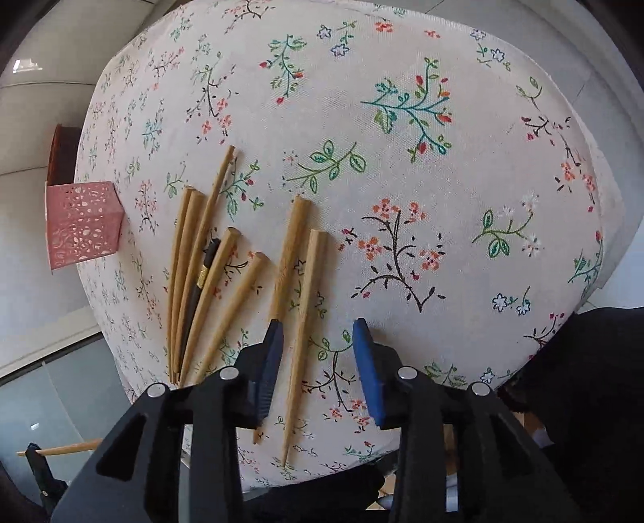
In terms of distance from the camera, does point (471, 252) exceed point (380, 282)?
no
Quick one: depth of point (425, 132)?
9.4 centimetres
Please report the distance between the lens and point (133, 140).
18.6 centimetres
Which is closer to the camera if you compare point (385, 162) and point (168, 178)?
point (385, 162)
